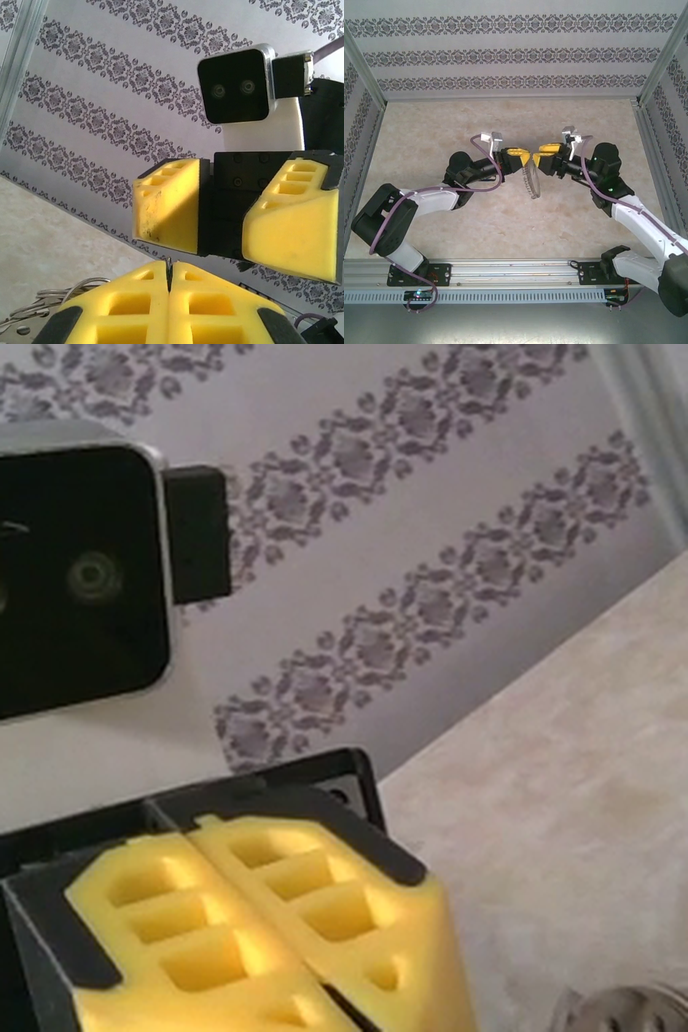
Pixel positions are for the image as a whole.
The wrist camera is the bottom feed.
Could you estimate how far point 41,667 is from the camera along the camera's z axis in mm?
173

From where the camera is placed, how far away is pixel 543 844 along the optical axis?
616 millimetres

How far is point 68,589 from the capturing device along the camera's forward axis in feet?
0.561

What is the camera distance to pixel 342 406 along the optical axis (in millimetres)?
788

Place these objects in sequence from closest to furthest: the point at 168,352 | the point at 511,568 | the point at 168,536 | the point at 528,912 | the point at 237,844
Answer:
the point at 237,844 < the point at 168,536 < the point at 528,912 < the point at 168,352 < the point at 511,568

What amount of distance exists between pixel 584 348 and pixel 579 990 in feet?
1.800

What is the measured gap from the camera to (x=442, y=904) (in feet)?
0.462

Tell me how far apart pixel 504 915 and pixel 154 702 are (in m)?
0.431

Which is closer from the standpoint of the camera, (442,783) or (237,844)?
(237,844)

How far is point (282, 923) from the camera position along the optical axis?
5.35 inches

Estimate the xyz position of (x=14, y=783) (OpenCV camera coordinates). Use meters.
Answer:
(-0.054, 0.016, 0.181)

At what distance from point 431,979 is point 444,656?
734 millimetres

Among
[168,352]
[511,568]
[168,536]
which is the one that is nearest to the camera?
[168,536]

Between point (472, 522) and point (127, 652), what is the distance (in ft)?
2.250

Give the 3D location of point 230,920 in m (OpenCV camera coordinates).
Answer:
(-0.015, 0.030, 0.137)

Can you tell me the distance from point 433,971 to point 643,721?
57.7 cm

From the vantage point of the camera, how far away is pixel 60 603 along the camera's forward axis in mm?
171

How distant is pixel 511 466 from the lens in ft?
2.767

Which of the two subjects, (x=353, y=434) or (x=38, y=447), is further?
(x=353, y=434)

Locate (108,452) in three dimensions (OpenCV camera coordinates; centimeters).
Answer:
(-3.5, -3.6, 16.7)

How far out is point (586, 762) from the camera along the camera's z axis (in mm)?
668

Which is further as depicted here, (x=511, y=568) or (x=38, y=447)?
(x=511, y=568)

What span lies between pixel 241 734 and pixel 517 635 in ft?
0.801
